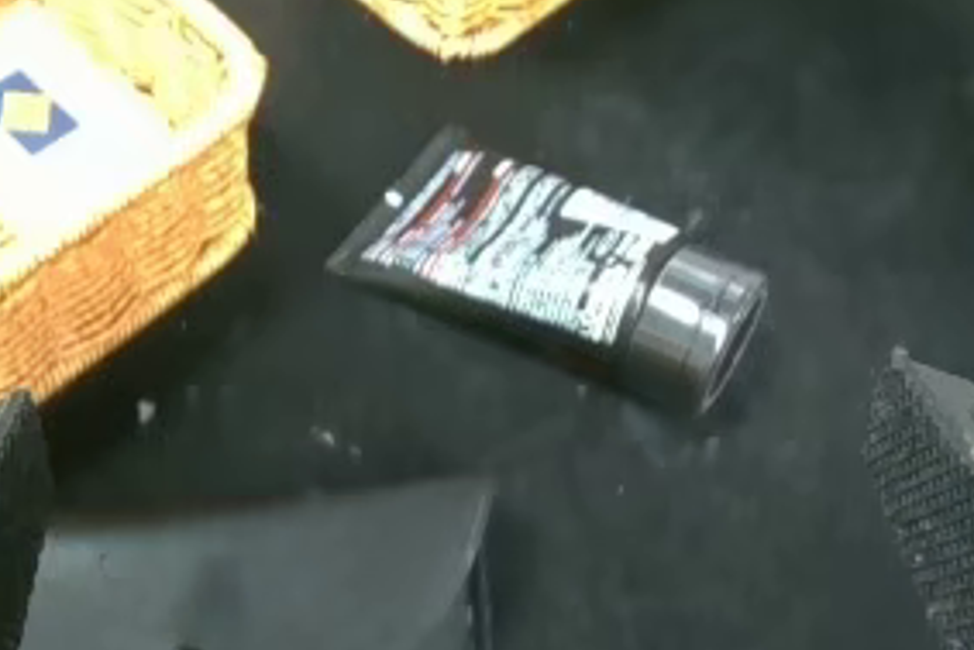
Given the tube and the case, return the one farther from the camera.
The tube lies farther out.
What is the length of the tube at its widest or tallest, whichever is longer?
It comes to about 130 mm.
Quick one: is the tube under 120 mm wide? Answer yes or no.
Yes
